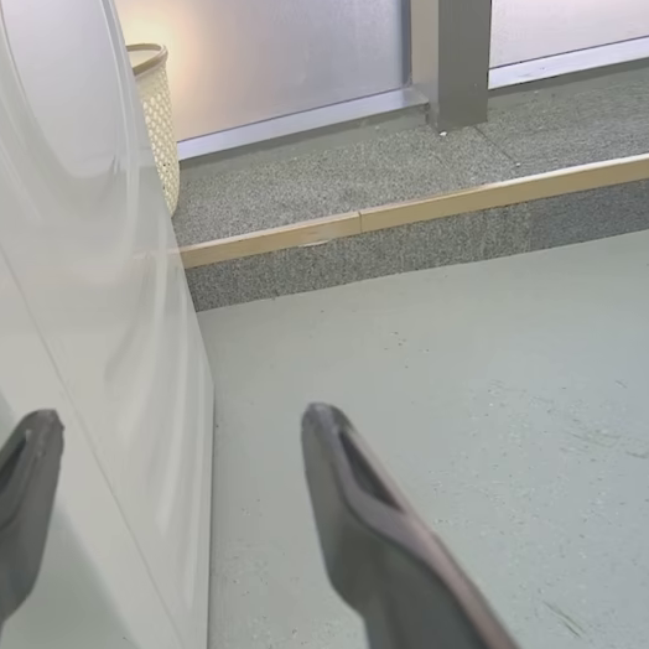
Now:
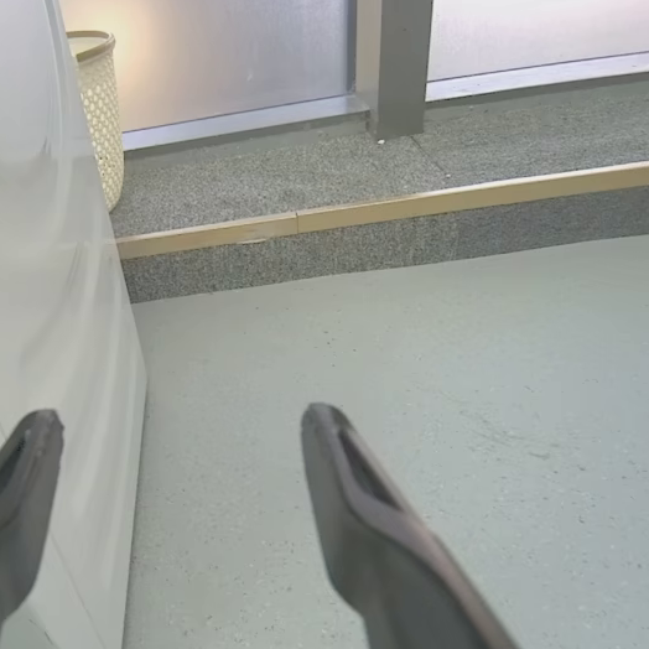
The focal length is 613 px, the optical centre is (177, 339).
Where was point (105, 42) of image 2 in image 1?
[158, 54]
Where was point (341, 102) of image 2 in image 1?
[398, 96]
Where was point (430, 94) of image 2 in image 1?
[492, 82]
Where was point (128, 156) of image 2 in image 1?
[183, 165]
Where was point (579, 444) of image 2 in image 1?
out of view
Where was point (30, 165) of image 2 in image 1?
[102, 181]
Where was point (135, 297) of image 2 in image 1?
[199, 306]
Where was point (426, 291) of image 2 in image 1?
[501, 286]
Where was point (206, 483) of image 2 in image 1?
[282, 492]
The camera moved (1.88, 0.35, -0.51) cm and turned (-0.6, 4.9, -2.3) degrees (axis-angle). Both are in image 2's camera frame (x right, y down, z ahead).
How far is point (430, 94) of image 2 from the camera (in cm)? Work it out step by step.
In image 1: (492, 82)
Lens distortion: small
Without the rotation = (492, 82) rotated by (0.6, -4.9, 2.3) degrees = (439, 96)
Shift in x = 439 − 430 = 9 px, too small to triangulate
Depth ≈ 112.4 cm
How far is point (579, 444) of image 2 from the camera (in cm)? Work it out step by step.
In image 1: out of view, so can't triangulate
Depth ≈ 66.7 cm
